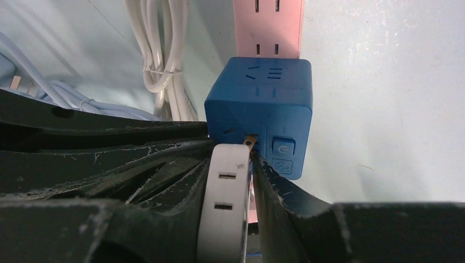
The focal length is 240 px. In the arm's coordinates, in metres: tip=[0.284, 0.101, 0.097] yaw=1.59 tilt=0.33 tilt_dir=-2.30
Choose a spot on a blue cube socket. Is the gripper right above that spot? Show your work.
Blue cube socket: pixel (259, 101)
Going straight down, the gripper lands at: (257, 92)
Gap right in the picture ≈ 0.013 m
Gap up in the picture ≈ 0.042 m, ignoring height (the point only appears below the landing spot because of the viewpoint)
Picture right, in the arm's axes = (cos(yaw), sin(yaw)) = (cos(1.59), sin(1.59)) = (-0.019, 1.000)
Picture up, in the arm's axes = (-sin(yaw), cos(yaw)) = (-1.000, -0.019)
Move = gap right × picture right + gap up × picture up = 0.013 × (-0.019, 1.000) + 0.042 × (-1.000, -0.019) = (-0.042, 0.012) m
Goal = tip + move = (0.284, 0.101) + (-0.042, 0.012) = (0.242, 0.113) m
Distance to move = √((-0.042)² + 0.012²) = 0.044 m
Lined up (within 0.02 m)? 0.044 ≥ 0.02, so no
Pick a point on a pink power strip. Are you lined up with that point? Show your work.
Pink power strip: pixel (268, 19)
Going straight down, the gripper lands at: (257, 92)
Gap right in the picture ≈ 0.007 m
Gap up in the picture ≈ 0.070 m
Picture right, in the arm's axes = (cos(yaw), sin(yaw)) = (cos(1.59), sin(1.59)) = (-0.019, 1.000)
Picture up, in the arm's axes = (-sin(yaw), cos(yaw)) = (-1.000, -0.019)
Move = gap right × picture right + gap up × picture up = 0.007 × (-0.019, 1.000) + 0.070 × (-1.000, -0.019) = (-0.070, 0.006) m
Goal = tip + move = (0.284, 0.101) + (-0.070, 0.006) = (0.214, 0.107) m
Distance to move = √((-0.070)² + 0.006²) = 0.070 m
Lined up (within 0.02 m)? 0.070 ≥ 0.02, so no
